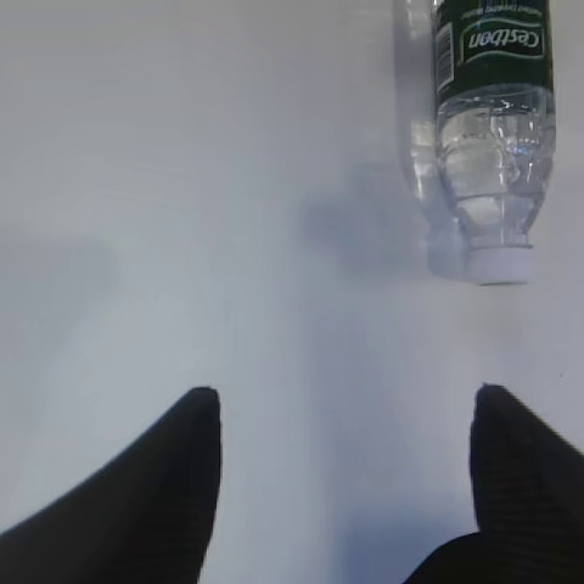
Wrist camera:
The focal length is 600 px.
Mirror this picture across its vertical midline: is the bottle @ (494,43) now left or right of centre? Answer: left
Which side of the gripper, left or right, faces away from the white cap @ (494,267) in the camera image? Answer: left
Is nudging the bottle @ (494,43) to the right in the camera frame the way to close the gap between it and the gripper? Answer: no
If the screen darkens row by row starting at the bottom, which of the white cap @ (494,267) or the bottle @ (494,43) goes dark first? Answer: the white cap
